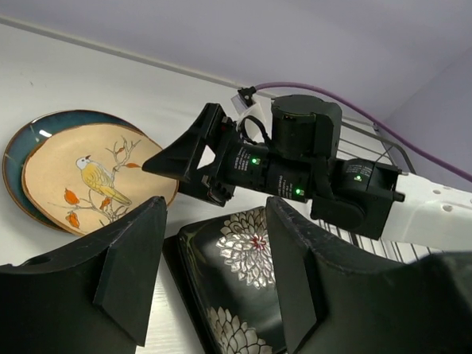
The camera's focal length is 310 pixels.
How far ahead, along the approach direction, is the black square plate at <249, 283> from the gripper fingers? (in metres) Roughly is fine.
Still 0.07 m.

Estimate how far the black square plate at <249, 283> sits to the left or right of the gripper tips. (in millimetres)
Roughly 37 mm right for the black square plate at <249, 283>.

